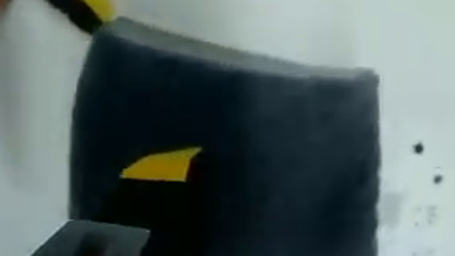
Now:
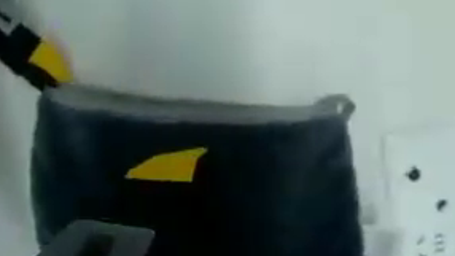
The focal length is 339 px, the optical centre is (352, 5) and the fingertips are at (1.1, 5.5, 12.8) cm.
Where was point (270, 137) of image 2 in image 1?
[312, 90]
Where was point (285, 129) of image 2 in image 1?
[329, 84]
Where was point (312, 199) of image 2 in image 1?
[345, 147]
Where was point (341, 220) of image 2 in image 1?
[364, 173]
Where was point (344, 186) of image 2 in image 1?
[370, 141]
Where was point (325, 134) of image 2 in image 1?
[361, 93]
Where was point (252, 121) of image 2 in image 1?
[294, 75]
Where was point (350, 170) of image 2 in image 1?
[376, 128]
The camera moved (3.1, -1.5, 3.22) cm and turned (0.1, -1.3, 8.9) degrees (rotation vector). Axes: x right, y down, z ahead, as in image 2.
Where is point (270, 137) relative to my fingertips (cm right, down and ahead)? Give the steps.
In image 1: (312, 90)
Lens distortion: too large to triangulate
Estimated depth ≈ 15.2 cm
Right of the camera ≈ -4.0 cm
Down from the camera ≈ 6.4 cm
Offset = (right, down, depth) - fingertips = (-4.0, 6.4, 15.2) - (1.1, 5.5, 12.8) = (-5.1, 0.9, 2.4) cm
Between the fingers? no
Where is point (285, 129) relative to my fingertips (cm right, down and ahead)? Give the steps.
In image 1: (329, 84)
Lens distortion: small
With the camera's turn undone = (329, 84) rotated by (-0.1, 1.3, -8.9) degrees = (349, 87)
Disparity in x = 349 - 285 = 64 px
Pixels from centre = 349 - 352 = -3 px
Depth = (focal length × move right - pixels from centre × move ahead) / disparity = (339 × 3.1 - (-3) × 3.22) / 64 = (1050.9 - (-9.66)) / 64 = 1060.56 / 64 = 16.6 cm
Right of the camera ≈ -3.5 cm
Down from the camera ≈ 6.5 cm
Offset = (right, down, depth) - fingertips = (-3.5, 6.5, 16.6) - (1.1, 5.5, 12.8) = (-4.6, 1.0, 3.8) cm
Between the fingers? no
